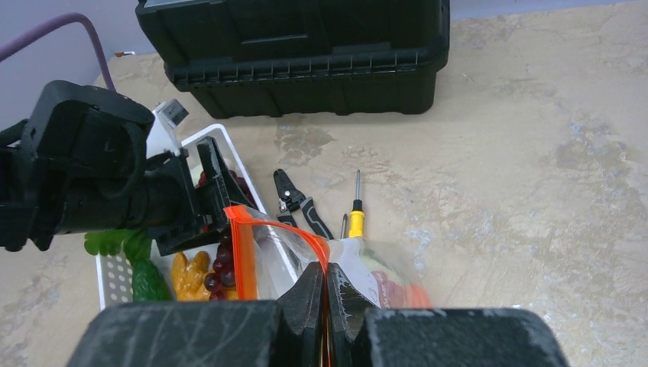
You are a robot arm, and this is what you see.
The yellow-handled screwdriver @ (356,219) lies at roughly 41.7 cm from the camera.
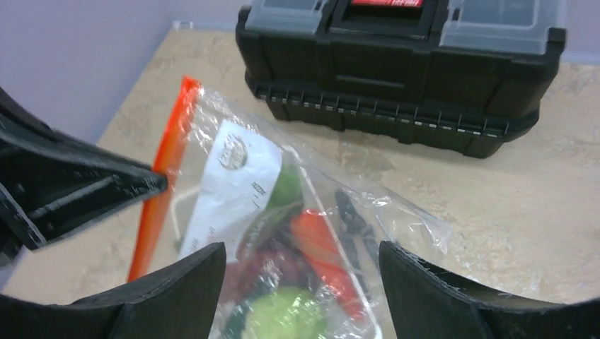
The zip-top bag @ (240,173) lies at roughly 22.7 cm from the camera.
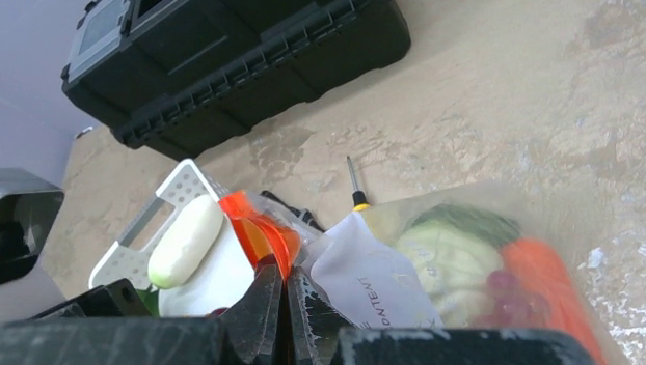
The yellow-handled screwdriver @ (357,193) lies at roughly 47.2 cm from the camera.
